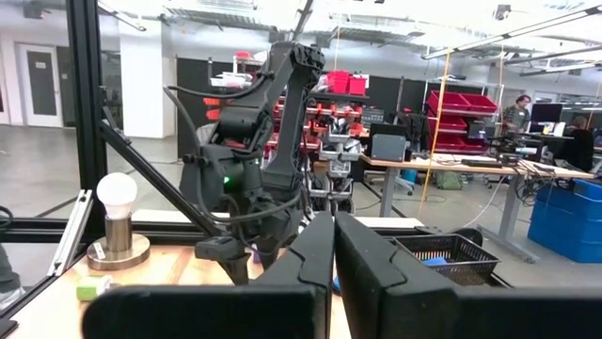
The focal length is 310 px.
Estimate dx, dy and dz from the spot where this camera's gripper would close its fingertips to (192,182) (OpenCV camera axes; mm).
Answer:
(-147, -5, 270)

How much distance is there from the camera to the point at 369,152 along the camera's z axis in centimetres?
223.6

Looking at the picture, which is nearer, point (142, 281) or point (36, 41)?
point (142, 281)

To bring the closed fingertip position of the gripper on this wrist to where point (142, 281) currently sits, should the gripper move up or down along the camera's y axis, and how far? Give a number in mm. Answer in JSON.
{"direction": "down", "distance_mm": 155}

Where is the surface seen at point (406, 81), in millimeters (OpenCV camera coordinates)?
(1666, -1425, 4846)

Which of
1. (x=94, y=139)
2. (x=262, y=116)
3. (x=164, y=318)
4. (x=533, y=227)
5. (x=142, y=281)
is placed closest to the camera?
(x=164, y=318)

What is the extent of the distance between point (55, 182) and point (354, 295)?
4067 mm

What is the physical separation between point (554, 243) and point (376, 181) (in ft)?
6.46

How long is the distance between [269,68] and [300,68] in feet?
0.36

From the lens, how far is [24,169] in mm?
3518

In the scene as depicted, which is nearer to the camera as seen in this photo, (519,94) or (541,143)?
(541,143)

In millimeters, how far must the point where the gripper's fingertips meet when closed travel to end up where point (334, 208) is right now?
2222

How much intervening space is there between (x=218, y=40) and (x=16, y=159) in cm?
305.7

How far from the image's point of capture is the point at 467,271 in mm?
520

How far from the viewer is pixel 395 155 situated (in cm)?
219.3

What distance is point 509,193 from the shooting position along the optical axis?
8.726 ft

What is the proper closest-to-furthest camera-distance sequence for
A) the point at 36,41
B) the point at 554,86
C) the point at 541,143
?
the point at 541,143, the point at 36,41, the point at 554,86

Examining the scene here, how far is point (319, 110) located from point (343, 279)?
7.019ft

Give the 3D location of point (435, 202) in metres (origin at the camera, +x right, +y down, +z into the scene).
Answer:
(1.592, 0.381, 3.647)

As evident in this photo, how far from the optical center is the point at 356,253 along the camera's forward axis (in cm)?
7.6

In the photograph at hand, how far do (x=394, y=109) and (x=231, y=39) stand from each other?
2733 mm

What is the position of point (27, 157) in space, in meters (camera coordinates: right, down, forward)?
(-3.569, -0.174, 3.934)

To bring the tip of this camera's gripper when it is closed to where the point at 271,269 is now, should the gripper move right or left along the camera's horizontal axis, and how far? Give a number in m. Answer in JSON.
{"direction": "left", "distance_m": 0.017}

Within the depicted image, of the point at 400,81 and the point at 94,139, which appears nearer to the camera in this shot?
the point at 94,139

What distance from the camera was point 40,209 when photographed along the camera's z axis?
2.57m

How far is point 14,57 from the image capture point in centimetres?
419.9

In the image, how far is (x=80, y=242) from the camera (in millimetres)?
543
